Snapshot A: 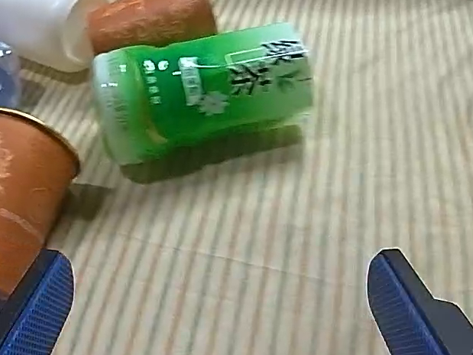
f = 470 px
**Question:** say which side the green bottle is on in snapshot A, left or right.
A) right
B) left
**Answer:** B

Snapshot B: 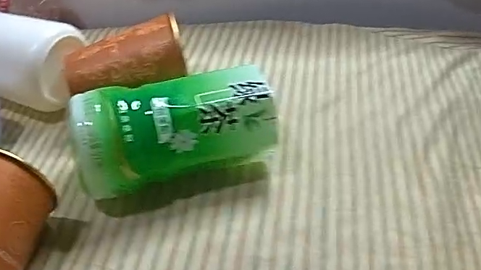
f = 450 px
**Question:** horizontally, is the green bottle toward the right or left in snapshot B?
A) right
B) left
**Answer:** B

